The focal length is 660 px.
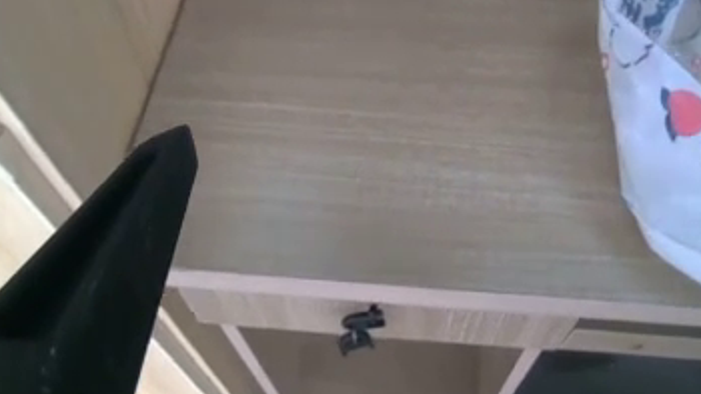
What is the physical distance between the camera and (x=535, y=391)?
106.4 centimetres

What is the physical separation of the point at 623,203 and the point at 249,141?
253 millimetres

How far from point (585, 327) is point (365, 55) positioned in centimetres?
26.0

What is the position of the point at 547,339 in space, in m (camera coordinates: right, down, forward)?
(0.153, 0.109, 0.501)

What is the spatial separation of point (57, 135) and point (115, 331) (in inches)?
11.85

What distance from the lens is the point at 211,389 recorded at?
0.733 m

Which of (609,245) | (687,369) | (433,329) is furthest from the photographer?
(687,369)

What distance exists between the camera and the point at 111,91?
422 mm

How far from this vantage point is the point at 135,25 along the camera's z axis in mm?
447

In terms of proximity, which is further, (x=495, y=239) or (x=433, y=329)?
(x=433, y=329)

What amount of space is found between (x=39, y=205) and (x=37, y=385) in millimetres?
321

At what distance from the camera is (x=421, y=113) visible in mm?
462

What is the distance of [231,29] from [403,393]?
0.628m

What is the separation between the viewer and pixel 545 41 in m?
0.496

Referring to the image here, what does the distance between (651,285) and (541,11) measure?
0.784 feet

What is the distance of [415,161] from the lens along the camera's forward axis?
1.451 ft

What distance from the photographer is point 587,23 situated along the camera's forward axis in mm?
505

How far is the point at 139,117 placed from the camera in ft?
1.522

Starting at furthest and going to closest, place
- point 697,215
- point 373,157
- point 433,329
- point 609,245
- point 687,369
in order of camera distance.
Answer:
1. point 687,369
2. point 433,329
3. point 373,157
4. point 609,245
5. point 697,215

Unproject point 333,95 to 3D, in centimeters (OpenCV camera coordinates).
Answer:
(-1.1, -7.3, 47.3)

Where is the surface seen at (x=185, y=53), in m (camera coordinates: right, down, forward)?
(-0.122, -0.108, 0.496)

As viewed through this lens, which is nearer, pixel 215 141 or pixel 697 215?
pixel 697 215

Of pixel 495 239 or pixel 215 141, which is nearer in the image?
pixel 495 239
